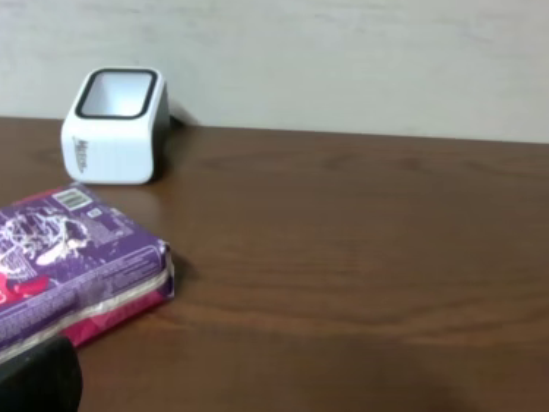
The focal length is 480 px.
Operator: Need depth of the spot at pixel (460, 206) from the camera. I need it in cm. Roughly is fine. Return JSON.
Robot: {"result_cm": 46}
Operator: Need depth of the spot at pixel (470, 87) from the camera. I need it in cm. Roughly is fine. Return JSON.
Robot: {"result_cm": 57}
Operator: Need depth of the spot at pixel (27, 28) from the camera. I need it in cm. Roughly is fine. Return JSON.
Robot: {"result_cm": 60}
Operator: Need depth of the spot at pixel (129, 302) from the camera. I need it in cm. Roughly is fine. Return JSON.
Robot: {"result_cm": 32}
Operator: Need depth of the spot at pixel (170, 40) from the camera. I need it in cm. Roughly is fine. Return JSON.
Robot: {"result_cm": 58}
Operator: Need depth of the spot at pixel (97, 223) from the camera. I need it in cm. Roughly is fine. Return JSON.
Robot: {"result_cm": 33}
